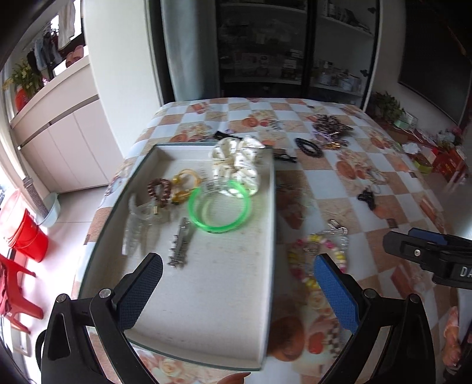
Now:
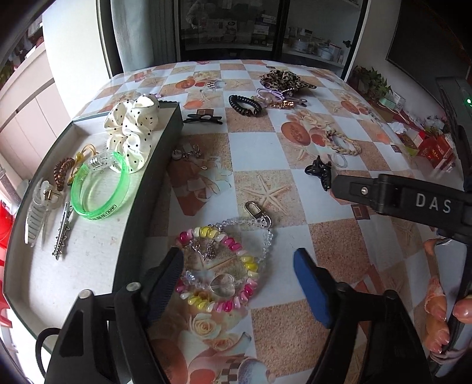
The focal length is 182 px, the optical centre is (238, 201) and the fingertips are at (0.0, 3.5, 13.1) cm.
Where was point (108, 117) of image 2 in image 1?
[212, 149]
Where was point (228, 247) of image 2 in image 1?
[327, 246]
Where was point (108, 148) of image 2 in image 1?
[217, 175]
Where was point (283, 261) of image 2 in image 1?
[355, 255]
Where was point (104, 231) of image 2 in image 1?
[230, 242]
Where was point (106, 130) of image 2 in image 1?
[212, 160]
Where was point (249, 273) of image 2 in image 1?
[340, 261]
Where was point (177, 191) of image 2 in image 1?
[282, 213]
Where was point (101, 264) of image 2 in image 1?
[232, 269]
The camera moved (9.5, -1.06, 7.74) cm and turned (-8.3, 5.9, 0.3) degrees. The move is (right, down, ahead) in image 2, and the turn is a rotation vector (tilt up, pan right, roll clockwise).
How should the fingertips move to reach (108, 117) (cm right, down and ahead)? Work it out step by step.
In image 1: (212, 149)
Lens distortion: too large to triangulate
Depth by eye ≈ 15.8 cm
Right of the camera ≈ -15.4 cm
Down from the camera ≈ -10.0 cm
From the fingertips = (right, down, depth) - fingertips = (-15.4, -10.0, 15.8) - (0.0, 3.5, 13.1) = (-15.4, -13.5, 2.7) cm
Would closing now pinch that exact spot? no
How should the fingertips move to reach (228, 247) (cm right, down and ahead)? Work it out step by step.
In image 1: (327, 246)
Lens distortion: too large to triangulate
Depth by eye ≈ 13.5 cm
Right of the camera = (x - centre x) × depth / focal length = (228 - 238) × 13.5 / 182 = -0.7 cm
Down from the camera = (y - centre y) × depth / focal length = (247 - 201) × 13.5 / 182 = 3.4 cm
From the fingertips = (right, down, depth) - fingertips = (-0.7, 3.4, 13.5) - (0.0, 3.5, 13.1) = (-0.7, -0.1, 0.4) cm
Would closing now pinch that exact spot? yes
